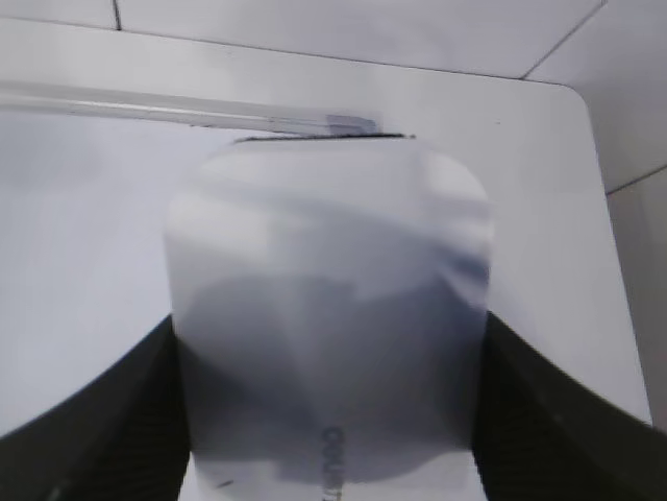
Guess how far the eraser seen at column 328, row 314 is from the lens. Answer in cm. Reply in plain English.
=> 10.7 cm, roughly.
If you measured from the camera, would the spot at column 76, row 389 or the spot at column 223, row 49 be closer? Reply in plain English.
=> The spot at column 76, row 389 sits closer.
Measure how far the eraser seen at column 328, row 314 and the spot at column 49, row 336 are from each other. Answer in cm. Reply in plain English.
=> Roughly 32.6 cm in a straight line.
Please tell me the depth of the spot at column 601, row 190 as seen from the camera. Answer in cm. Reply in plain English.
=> 51.5 cm or so.
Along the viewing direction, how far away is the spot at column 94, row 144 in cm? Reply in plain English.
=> Roughly 40.7 cm from the viewpoint.
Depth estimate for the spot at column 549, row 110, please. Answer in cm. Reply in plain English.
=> Around 52.8 cm.
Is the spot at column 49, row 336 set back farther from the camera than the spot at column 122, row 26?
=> no
